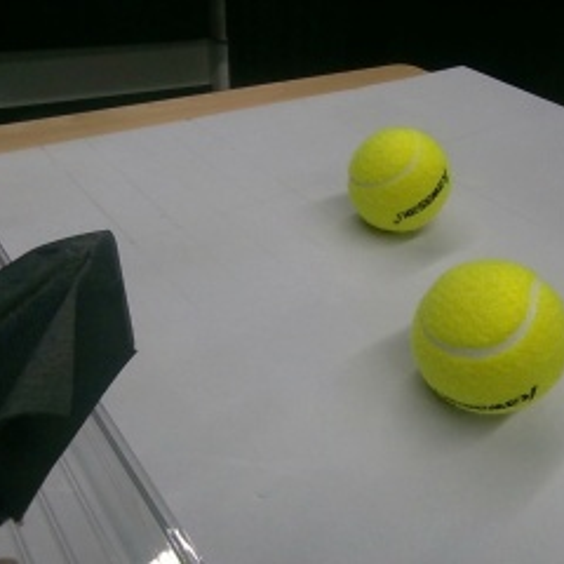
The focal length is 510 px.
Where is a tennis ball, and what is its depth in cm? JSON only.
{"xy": [489, 339], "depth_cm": 19.6}
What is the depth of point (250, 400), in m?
0.22
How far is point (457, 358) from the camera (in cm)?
20.1
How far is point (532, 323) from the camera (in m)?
0.20
